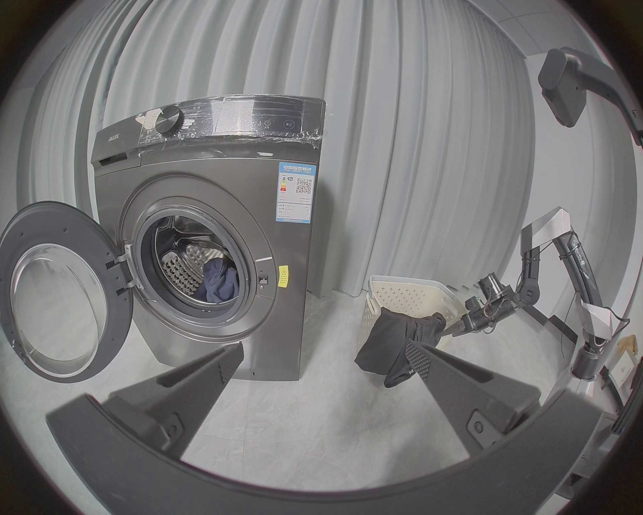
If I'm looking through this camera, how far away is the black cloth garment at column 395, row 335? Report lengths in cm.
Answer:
Around 47.6 cm.
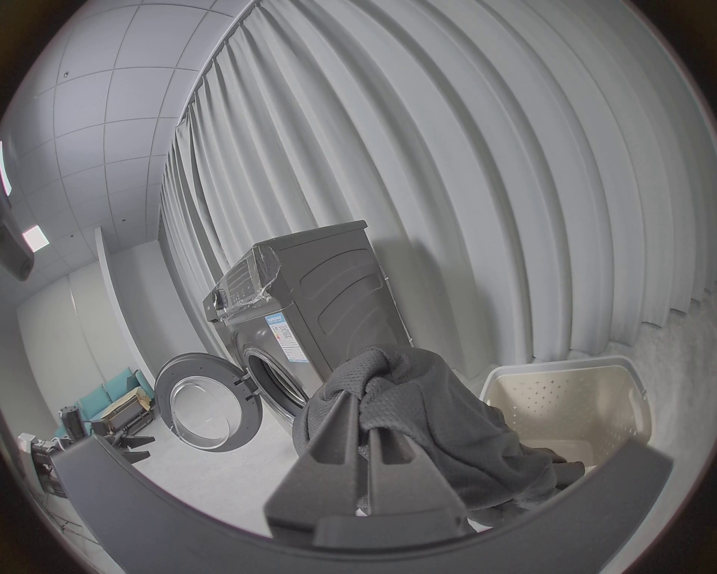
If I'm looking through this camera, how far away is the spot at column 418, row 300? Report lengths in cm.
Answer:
Around 82.8 cm.
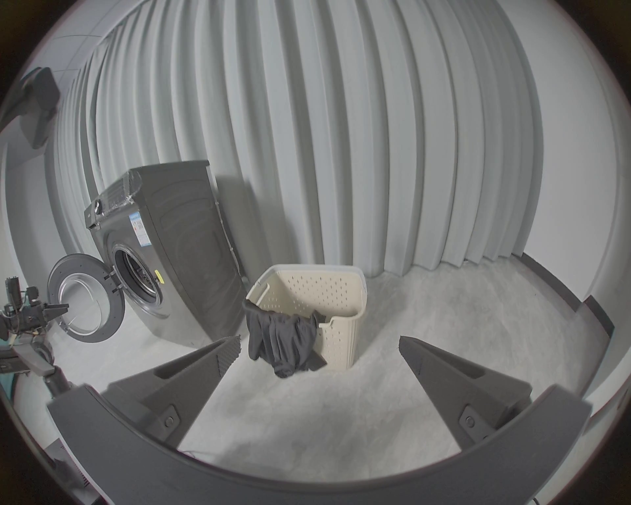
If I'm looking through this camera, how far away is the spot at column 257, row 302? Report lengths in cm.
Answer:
Around 58.8 cm.
